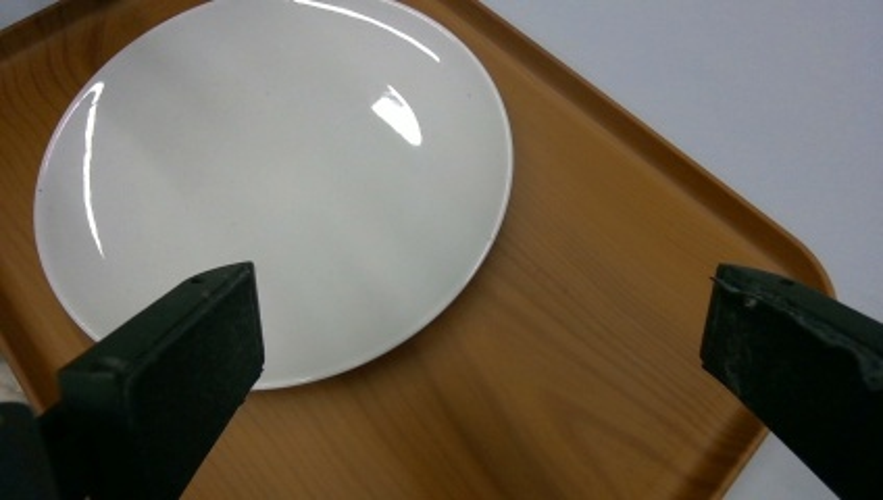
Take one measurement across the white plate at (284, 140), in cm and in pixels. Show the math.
Actual size ~ 20.1 cm
Edge pixels: (38, 193), (507, 193)
Size in pixels = 507 - 38 = 469 px
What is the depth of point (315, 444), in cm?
16.7
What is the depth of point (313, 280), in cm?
19.1
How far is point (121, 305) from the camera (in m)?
0.182
